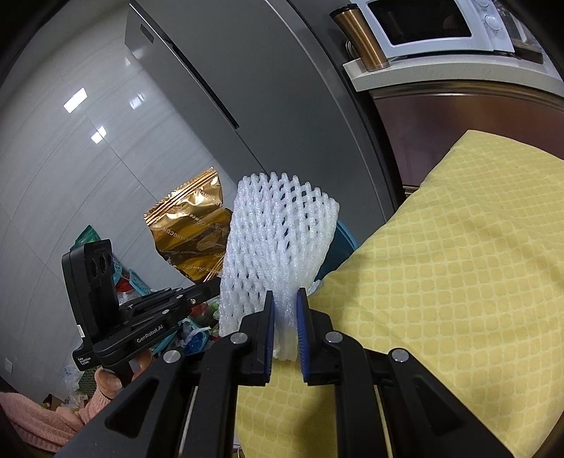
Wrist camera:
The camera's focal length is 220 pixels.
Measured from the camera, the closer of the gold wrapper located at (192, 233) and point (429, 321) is point (429, 321).
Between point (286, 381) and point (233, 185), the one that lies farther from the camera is point (233, 185).
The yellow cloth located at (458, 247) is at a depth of 13cm.
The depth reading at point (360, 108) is 47cm.
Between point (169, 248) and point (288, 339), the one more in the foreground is point (288, 339).
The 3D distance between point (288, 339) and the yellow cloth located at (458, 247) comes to 15cm.
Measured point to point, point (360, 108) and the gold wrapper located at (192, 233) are 55cm apart.
